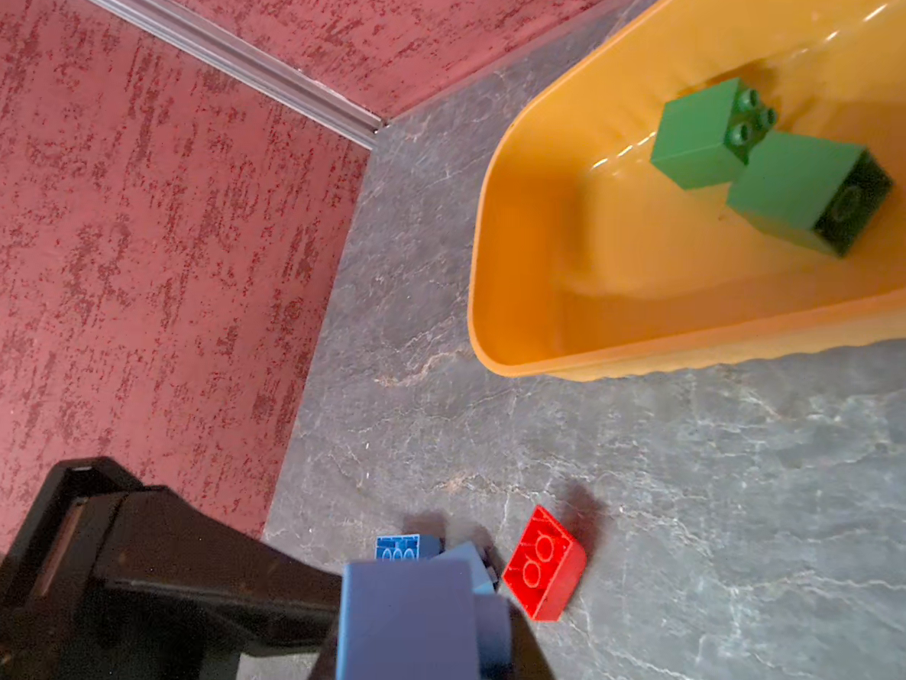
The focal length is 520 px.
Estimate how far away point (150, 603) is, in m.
0.12
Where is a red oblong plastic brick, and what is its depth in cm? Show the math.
Position in the image: (545, 568)
Endpoints: (514, 551), (577, 583)
Apparent size = √((577 − 514)² + (583 − 551)²) = 71 px
Actual size ≈ 3.8 cm
Depth = focal length × actual size / apparent size = 520 × 3.8 / 71 = 27.8 cm
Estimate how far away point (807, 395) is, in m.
0.21
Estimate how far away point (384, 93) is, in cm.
69.1
